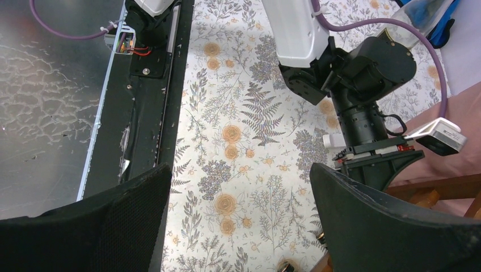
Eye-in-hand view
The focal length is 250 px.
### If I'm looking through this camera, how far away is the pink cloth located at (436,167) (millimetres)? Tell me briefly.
403 mm, roughly.

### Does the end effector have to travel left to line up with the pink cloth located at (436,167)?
No.

